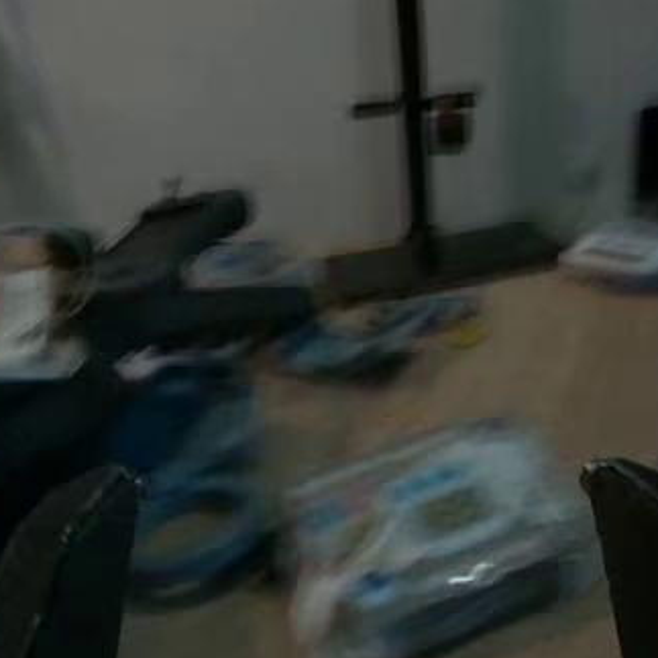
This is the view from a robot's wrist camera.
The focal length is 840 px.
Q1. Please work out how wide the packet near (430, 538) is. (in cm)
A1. About 7.1 cm.

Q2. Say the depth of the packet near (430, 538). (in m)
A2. About 0.280 m.

